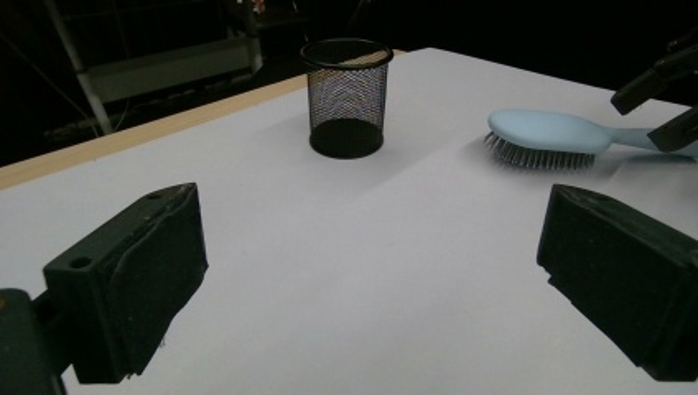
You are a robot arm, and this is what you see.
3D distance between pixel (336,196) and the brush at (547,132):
21 cm.
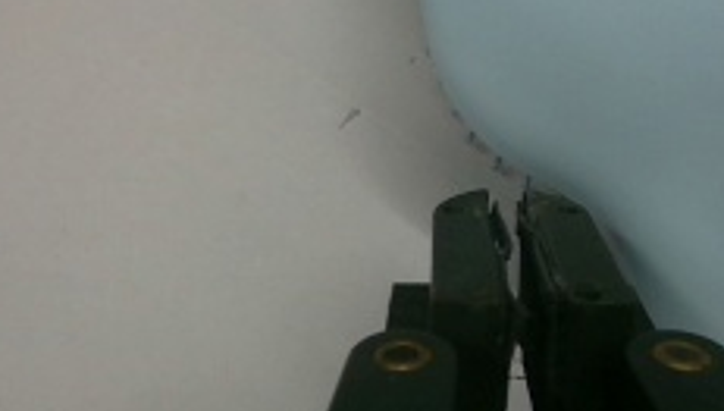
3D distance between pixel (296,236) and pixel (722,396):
10 cm.
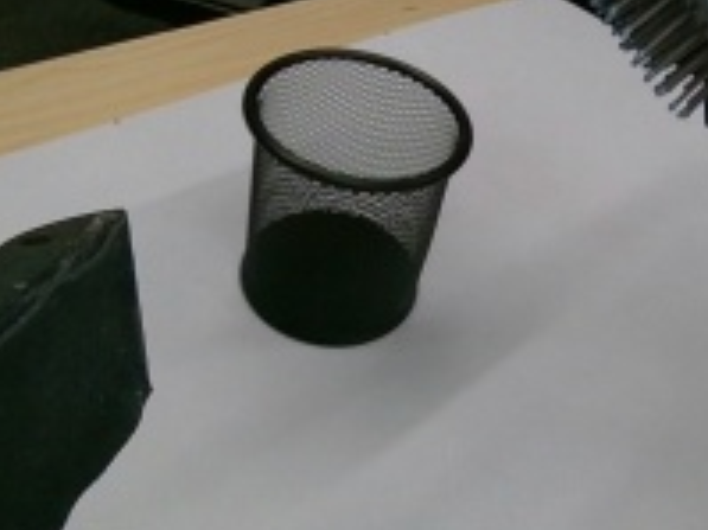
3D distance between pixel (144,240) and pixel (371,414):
14 cm.
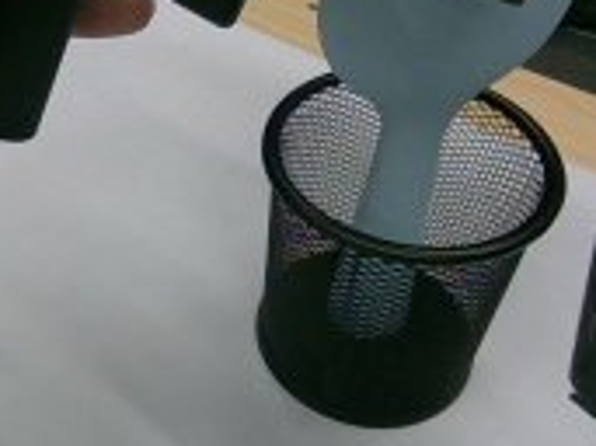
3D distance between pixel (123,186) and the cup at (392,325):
17 cm.
